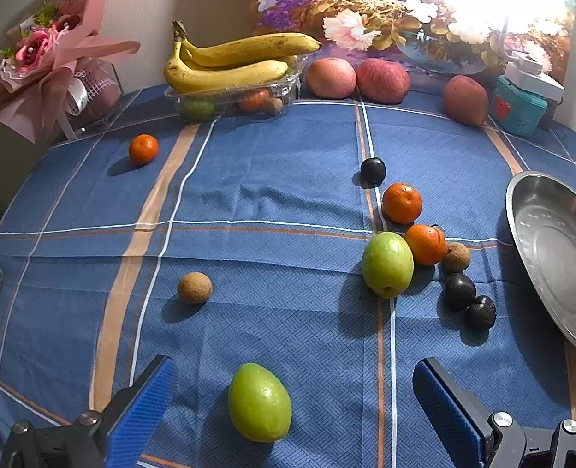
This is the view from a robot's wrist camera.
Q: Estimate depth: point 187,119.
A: 37.3 cm
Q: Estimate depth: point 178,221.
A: 26.4 cm
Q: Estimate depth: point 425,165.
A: 28.7 cm
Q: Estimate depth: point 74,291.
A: 22.7 cm
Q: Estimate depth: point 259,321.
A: 20.1 cm
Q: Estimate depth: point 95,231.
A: 27.2 cm
